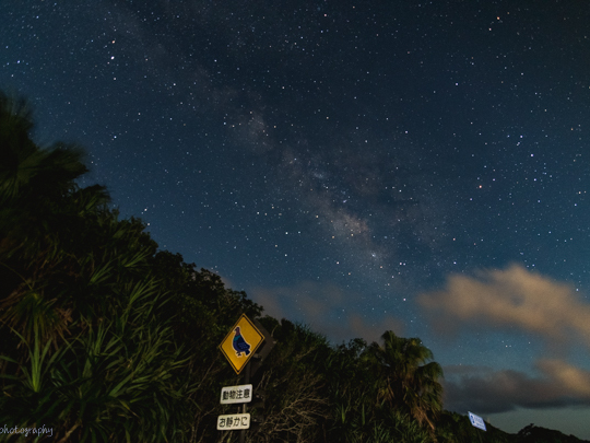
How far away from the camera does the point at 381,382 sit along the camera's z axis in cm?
1911

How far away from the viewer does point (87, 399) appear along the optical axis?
583 cm

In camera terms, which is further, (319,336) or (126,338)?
(319,336)

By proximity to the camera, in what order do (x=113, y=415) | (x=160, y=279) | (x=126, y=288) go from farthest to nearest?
(x=160, y=279)
(x=126, y=288)
(x=113, y=415)

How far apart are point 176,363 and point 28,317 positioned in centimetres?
243

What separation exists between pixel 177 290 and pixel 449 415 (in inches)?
833

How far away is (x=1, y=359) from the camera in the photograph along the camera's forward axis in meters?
6.17

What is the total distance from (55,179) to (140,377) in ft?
11.6

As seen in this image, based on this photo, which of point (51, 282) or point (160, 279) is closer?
point (51, 282)

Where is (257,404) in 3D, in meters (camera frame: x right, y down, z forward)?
(-0.60, 2.92, 6.47)

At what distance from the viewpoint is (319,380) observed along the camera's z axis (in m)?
15.7

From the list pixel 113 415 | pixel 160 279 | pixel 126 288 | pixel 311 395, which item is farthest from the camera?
pixel 311 395

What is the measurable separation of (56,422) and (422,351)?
721 inches

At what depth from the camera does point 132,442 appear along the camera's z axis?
6.20 metres

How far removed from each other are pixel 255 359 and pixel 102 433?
2.55 meters

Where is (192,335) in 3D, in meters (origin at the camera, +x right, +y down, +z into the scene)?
(-2.86, 3.18, 11.31)

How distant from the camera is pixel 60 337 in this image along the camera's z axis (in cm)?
680

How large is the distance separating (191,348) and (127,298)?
3069 mm

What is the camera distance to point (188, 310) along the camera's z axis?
1088cm

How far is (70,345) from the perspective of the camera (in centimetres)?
624

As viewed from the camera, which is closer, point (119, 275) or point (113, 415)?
point (113, 415)

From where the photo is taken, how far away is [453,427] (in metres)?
23.8

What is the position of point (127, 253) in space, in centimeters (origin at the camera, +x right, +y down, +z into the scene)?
(-336, 64, 812)
